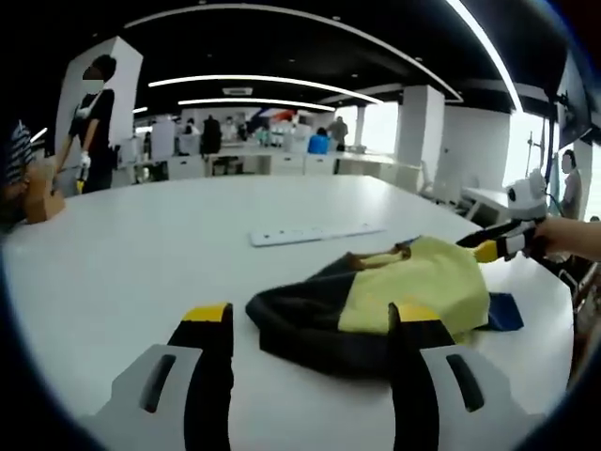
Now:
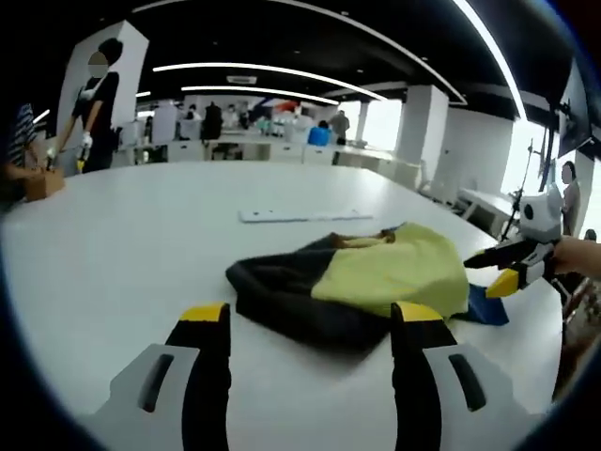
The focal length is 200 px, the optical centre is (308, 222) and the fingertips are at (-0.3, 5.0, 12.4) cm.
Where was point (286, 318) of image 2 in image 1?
[314, 353]
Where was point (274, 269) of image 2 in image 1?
[297, 302]
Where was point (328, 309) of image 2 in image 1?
[355, 341]
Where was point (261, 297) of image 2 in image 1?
[283, 330]
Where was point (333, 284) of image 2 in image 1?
[359, 313]
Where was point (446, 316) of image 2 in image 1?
[467, 329]
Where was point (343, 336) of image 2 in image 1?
[371, 365]
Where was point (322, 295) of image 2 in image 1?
[349, 326]
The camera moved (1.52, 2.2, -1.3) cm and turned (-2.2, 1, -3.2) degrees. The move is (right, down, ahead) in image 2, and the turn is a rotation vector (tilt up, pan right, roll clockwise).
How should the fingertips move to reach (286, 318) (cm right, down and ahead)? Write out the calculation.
In image 1: (314, 353)
Lens distortion: too large to triangulate
Depth by eye ≈ 15.7 cm
Right of the camera ≈ -1.9 cm
Down from the camera ≈ 8.2 cm
From the fingertips = (right, down, depth) - fingertips = (-1.9, 8.2, 15.7) - (-0.3, 5.0, 12.4) = (-1.6, 3.2, 3.3) cm
Between the fingers? no
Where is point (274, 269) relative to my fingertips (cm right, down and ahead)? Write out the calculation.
In image 1: (297, 302)
Lens distortion: too large to triangulate
Depth by eye ≈ 20.5 cm
Right of the camera ≈ -3.6 cm
Down from the camera ≈ 5.0 cm
From the fingertips = (right, down, depth) - fingertips = (-3.6, 5.0, 20.5) - (-0.3, 5.0, 12.4) = (-3.3, 0.0, 8.1) cm
Between the fingers? no
